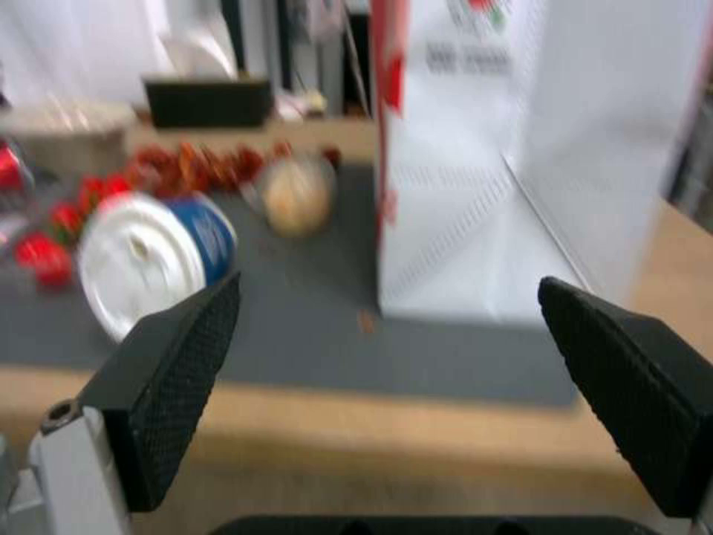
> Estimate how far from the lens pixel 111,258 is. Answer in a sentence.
I'd say 10.1 inches.
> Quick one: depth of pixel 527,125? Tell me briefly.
Roughly 9.7 inches.
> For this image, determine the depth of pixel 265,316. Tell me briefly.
12.7 inches.
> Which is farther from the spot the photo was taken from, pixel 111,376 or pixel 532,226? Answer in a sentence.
The farther one is pixel 532,226.
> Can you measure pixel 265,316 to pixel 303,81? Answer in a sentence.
The distance is about 59.9 inches.
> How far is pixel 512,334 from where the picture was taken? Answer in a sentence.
The depth is 11.9 inches.
